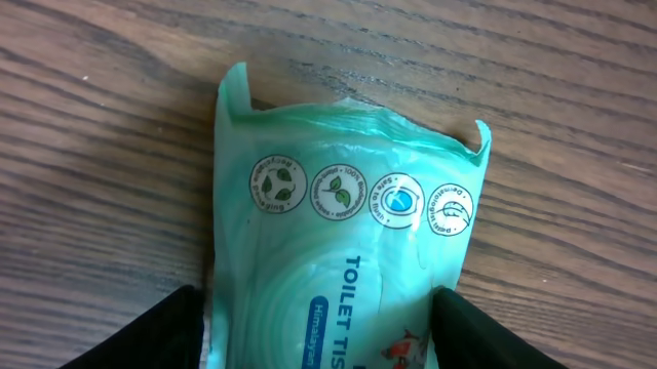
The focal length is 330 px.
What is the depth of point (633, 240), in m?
0.12
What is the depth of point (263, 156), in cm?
8.0
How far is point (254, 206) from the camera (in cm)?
8.0
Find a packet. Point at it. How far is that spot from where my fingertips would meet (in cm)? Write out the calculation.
Where the fingertips would meet: at (324, 305), depth ≈ 9.5 cm
Packet: at (347, 188), depth ≈ 7.9 cm
Ahead = object depth - fingertip depth = 7.9 - 9.5 = -1.6 cm
Right of the fingertips ≈ 0.5 cm
Down from the fingertips ≈ -3.4 cm
Distance = √(ahead² + right² + down²) = √((-1.6)² + 0.5² + (-3.4)²) = 3.8 cm
